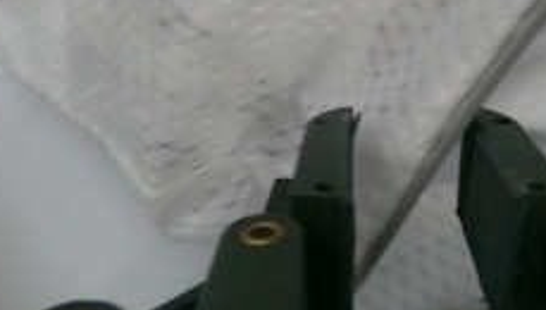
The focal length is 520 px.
<question>What's the range from the camera to the surface at 525,58? A rough figure will do.</question>
<answer>~17 cm</answer>
<question>For this image, is the surface at 478,292 less than 7 cm away from the camera?</question>
<answer>No</answer>
<question>Camera-to-surface at 520,294 range? A rough figure will do.</question>
<answer>~7 cm</answer>
<question>Can you see whether the surface at 191,270 or the surface at 246,13 is farther from the camera?</question>
<answer>The surface at 191,270</answer>
<question>Range to the surface at 261,227? A rough figure will do.</question>
<answer>~7 cm</answer>
<question>The surface at 77,275 — depth? A rough figure will do.</question>
<answer>~21 cm</answer>
<question>Calculate the distance from the surface at 246,13 to the surface at 525,58. A rough figure will do.</question>
<answer>~10 cm</answer>
